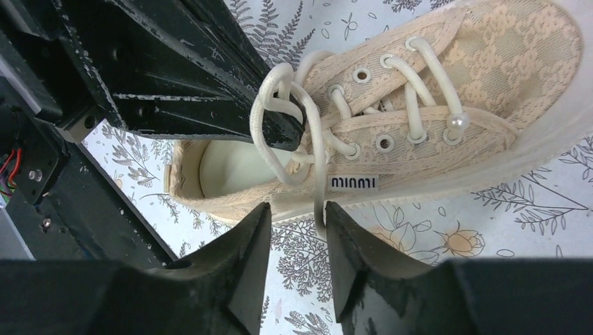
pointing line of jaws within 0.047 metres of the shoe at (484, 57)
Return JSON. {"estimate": false}
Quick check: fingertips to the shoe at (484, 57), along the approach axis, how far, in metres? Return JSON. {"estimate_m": 0.06}
